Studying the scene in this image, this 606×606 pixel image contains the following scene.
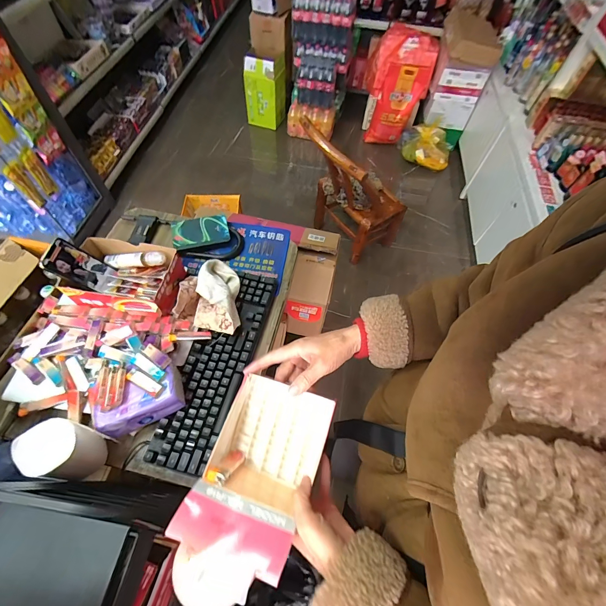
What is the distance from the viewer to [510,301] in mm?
214

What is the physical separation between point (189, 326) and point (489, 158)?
5.467 feet

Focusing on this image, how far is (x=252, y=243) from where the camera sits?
2.627 ft

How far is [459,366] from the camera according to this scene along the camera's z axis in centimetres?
23.7

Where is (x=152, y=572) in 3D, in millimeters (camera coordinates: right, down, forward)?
(-192, 343, 392)

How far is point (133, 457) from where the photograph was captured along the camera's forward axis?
1.819 ft

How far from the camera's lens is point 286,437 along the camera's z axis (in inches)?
16.75

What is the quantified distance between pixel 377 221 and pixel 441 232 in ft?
1.773

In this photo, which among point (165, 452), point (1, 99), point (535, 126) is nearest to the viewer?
point (165, 452)

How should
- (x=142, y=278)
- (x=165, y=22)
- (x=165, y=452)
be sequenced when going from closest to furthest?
(x=165, y=452) < (x=142, y=278) < (x=165, y=22)

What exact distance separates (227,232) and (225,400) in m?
0.412

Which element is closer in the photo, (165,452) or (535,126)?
(165,452)

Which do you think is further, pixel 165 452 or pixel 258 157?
pixel 258 157

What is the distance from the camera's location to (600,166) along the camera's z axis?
1.027 m

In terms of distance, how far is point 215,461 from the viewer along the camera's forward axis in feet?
1.275

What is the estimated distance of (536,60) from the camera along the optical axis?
1368mm

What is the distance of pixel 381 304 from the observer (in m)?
0.426

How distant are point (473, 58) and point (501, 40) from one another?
18.6cm

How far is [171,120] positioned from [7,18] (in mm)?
718

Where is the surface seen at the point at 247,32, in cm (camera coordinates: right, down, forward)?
(-40.1, -195.5, 222.9)

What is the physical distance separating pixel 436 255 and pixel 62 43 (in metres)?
2.157

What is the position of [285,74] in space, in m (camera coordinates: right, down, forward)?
(-0.115, -1.466, 1.973)

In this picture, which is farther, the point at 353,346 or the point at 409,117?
the point at 409,117
